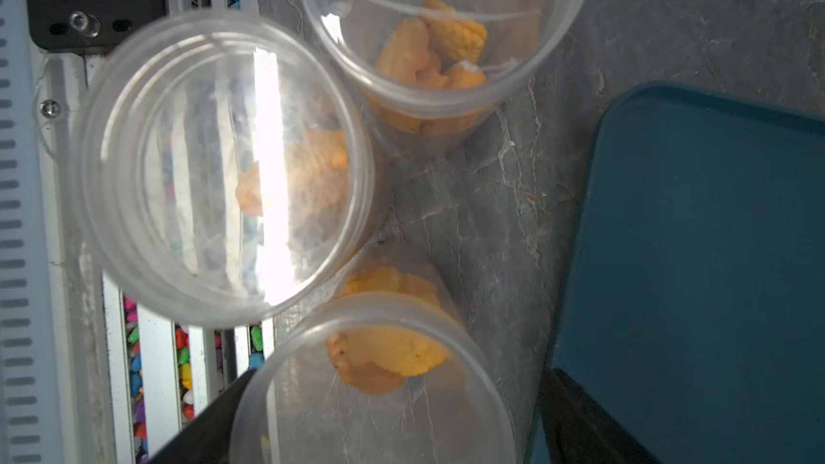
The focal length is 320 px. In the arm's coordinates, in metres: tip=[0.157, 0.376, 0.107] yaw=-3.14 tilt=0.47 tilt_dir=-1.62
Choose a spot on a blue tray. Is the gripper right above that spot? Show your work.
Blue tray: at (706, 333)
Going straight down, the gripper lands at: (397, 299)
Gap right in the image ≈ 0.184 m
Gap up in the image ≈ -0.017 m
Image right, in the arm's axes = (cos(yaw), sin(yaw)) = (cos(-3.14), sin(-3.14)) = (-1.000, -0.002)
Image up, in the arm's axes = (-sin(yaw), cos(yaw)) = (0.002, -1.000)
Move = gap right · image right + gap up · image up = 0.184 · (-1.000, -0.002) + (-0.017) · (0.002, -1.000) = (-0.184, 0.017) m
Target = tip + move = (0.157, 0.376) + (-0.184, 0.017) = (-0.027, 0.393) m
Distance to move = √((-0.184)² + 0.017²) = 0.185 m
Lined up (within 0.02 m)? 0.185 ≥ 0.02, so no
